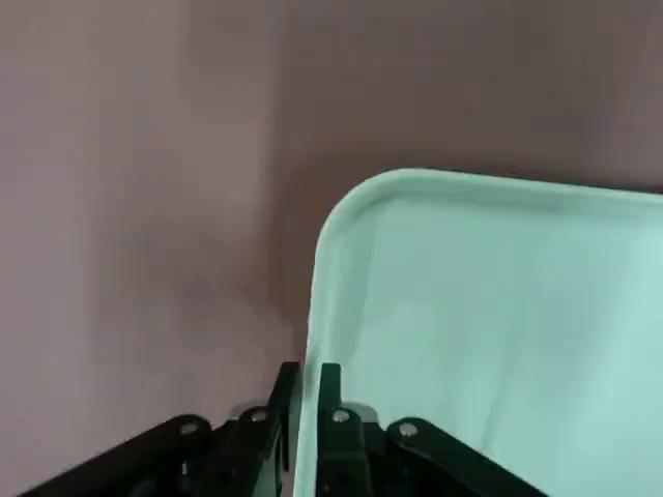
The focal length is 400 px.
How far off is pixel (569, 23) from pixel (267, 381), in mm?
182 millimetres.
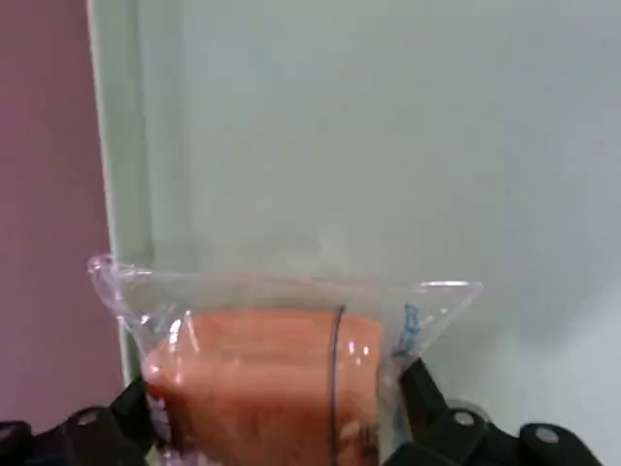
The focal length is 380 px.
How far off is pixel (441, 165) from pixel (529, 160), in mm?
28 millimetres.
